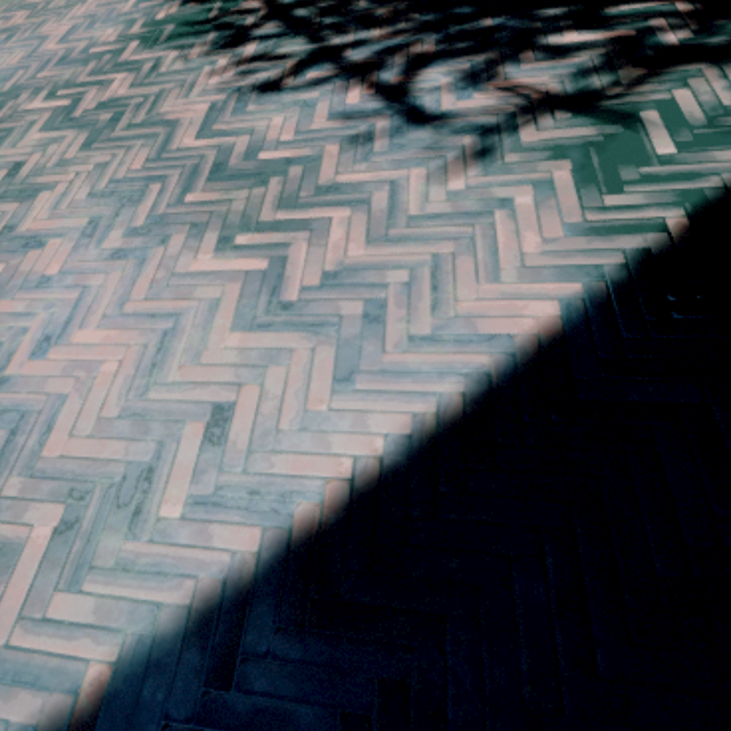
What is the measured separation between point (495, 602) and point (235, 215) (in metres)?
1.98

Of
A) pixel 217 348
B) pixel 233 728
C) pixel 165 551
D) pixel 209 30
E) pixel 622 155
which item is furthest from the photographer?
pixel 209 30

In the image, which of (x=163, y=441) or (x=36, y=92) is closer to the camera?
(x=163, y=441)

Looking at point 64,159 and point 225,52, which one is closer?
point 64,159

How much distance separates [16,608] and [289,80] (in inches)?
125

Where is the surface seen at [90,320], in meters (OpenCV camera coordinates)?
(-1.19, -0.19, 2.58)

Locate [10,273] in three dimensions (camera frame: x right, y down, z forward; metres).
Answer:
(-1.74, -0.45, 2.85)

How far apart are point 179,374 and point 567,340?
137 centimetres

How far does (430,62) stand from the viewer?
3.65 meters

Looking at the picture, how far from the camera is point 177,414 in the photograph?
2.24m

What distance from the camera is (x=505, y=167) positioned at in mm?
2922

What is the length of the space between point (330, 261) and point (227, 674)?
1.57 meters

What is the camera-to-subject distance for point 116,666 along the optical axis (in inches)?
68.5

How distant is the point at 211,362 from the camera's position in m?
2.37

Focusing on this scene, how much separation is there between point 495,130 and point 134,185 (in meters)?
1.89

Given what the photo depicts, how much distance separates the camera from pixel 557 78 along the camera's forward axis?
11.0 ft

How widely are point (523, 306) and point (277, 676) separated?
1443 mm

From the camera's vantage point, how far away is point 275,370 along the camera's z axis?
2.32 meters

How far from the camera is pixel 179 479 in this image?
2070 millimetres

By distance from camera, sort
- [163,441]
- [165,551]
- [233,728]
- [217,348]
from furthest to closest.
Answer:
[217,348] → [163,441] → [165,551] → [233,728]

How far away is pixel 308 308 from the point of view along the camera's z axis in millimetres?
2495

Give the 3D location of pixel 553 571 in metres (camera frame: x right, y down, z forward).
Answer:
(0.46, 0.51, 1.82)

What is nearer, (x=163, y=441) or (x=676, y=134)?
(x=163, y=441)
